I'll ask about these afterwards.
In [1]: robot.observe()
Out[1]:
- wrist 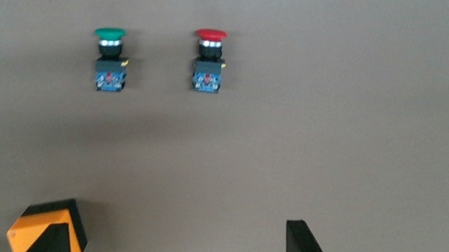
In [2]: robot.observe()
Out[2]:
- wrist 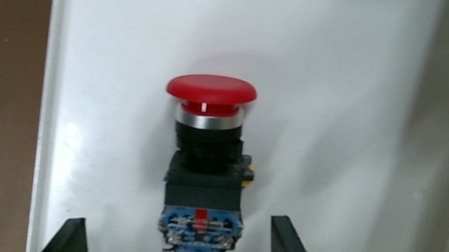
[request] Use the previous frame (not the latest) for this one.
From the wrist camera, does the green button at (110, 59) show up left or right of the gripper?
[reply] left
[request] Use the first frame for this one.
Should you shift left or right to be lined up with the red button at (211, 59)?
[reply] right
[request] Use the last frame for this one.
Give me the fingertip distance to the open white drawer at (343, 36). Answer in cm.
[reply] 12.9 centimeters
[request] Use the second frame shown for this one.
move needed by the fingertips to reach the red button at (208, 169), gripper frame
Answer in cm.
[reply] right by 1.4 centimeters, up by 2.3 centimeters and forward by 1.2 centimeters
